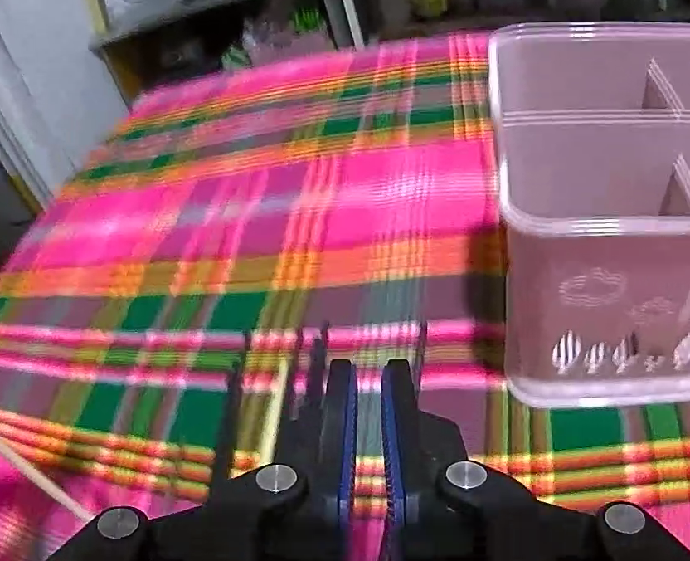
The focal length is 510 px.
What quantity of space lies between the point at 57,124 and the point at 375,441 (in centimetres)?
134.3

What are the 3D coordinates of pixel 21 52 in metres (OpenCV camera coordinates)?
(-0.840, -0.566, 1.021)

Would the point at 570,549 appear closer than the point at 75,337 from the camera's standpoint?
Yes

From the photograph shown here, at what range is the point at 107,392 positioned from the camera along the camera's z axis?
0.302 metres

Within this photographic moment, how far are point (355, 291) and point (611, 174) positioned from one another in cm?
16.7

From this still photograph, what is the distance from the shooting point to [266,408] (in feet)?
0.874

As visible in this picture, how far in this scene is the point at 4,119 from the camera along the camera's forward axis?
3.543 feet

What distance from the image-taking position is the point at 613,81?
0.195m

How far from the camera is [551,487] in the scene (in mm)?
196

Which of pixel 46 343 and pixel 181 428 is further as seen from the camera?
pixel 46 343

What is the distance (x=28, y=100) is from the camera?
42.95 inches

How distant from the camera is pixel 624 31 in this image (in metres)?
0.181

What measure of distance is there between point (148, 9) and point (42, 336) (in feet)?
4.164

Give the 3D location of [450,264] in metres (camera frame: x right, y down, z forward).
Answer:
(0.063, -0.009, 0.299)

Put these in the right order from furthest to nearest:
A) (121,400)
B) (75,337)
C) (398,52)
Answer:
(398,52) → (75,337) → (121,400)

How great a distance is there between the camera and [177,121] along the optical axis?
0.560 m

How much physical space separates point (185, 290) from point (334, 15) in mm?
1013

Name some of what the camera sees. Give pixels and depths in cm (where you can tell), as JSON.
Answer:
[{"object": "pink utensil caddy", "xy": [665, 207]}, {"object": "plaid tablecloth", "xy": [241, 257], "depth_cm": 35.4}]
